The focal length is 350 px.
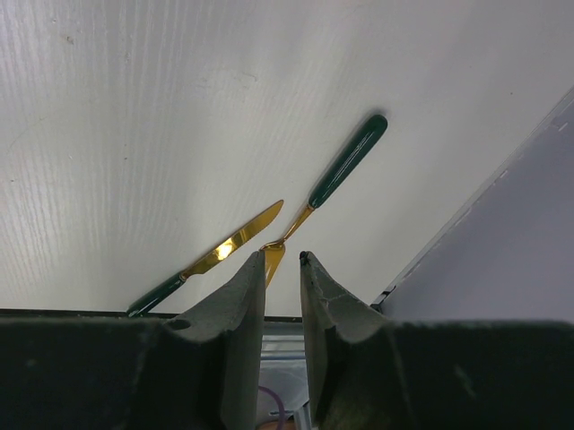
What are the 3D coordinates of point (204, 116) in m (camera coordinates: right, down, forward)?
(-0.049, -0.058, 0.205)

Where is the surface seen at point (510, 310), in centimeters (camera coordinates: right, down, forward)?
(21.5, 9.0, 33.3)

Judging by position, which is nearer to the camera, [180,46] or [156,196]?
[180,46]

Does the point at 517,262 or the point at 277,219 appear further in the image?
the point at 517,262

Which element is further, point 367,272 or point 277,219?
point 367,272

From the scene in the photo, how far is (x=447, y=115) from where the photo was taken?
0.234 meters

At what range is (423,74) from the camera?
210mm

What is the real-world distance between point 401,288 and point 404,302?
0.018m

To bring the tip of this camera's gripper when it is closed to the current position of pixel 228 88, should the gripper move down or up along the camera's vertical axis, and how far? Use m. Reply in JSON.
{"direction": "up", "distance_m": 0.089}

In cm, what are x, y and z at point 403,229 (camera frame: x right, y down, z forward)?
(10.6, 1.2, 31.9)

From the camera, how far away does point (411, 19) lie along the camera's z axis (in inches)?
7.28

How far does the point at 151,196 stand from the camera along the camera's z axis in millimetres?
241

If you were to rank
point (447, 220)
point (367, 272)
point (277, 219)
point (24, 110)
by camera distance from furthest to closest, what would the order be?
1. point (367, 272)
2. point (447, 220)
3. point (277, 219)
4. point (24, 110)

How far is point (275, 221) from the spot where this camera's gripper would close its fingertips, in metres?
0.133

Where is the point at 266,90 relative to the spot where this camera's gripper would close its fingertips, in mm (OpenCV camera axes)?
(-10, -89, 51)

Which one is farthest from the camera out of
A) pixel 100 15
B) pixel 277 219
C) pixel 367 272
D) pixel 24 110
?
pixel 367 272

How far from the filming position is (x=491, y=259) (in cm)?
35.6

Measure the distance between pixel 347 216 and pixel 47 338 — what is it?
0.269 m

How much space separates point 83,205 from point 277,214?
137mm

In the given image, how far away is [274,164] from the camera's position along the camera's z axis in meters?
0.239

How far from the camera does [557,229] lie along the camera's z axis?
0.984 ft

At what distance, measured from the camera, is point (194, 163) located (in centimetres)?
22.8

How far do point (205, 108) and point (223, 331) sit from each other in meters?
0.163

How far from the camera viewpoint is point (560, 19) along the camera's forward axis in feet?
0.654

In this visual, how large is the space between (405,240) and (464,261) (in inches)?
4.13

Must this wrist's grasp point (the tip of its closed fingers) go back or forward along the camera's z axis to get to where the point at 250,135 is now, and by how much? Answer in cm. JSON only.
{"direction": "forward", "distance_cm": 7.1}

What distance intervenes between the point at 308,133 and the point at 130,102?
0.350 ft
